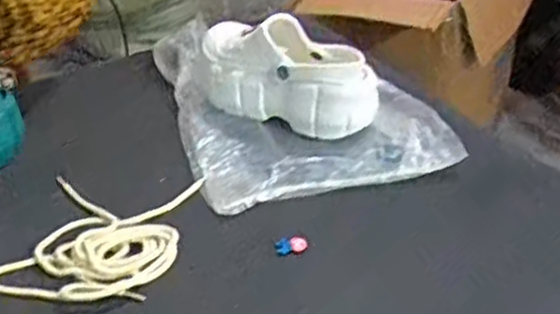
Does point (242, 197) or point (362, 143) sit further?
point (362, 143)

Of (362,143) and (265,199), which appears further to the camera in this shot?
(362,143)

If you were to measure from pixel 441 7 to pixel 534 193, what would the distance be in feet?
2.823

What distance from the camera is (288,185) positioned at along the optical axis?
2.418 feet

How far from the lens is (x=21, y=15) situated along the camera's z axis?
0.844 meters

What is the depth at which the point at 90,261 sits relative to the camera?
0.641 m

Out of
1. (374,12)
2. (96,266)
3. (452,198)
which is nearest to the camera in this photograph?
(96,266)

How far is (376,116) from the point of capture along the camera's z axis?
81.8 cm

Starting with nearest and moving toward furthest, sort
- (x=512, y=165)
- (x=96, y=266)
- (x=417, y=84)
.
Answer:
1. (x=96, y=266)
2. (x=512, y=165)
3. (x=417, y=84)

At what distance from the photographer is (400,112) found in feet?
2.668

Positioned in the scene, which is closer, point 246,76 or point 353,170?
point 353,170

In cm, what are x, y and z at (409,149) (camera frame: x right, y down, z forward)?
(13.9, -0.8, 76.3)

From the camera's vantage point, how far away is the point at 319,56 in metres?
0.841

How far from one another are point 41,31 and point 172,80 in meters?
0.175

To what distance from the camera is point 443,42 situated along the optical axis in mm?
1612

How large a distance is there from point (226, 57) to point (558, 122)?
1.590 metres

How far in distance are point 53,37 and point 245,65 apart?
0.818ft

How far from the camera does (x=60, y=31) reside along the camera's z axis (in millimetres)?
884

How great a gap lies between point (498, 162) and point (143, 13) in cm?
198.8

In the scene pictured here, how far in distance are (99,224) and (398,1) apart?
1097mm

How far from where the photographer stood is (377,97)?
81.0 centimetres

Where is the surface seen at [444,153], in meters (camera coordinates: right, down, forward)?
(0.173, -0.004, 0.749)

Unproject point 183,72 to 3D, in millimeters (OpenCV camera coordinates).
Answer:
(-127, -111, 923)
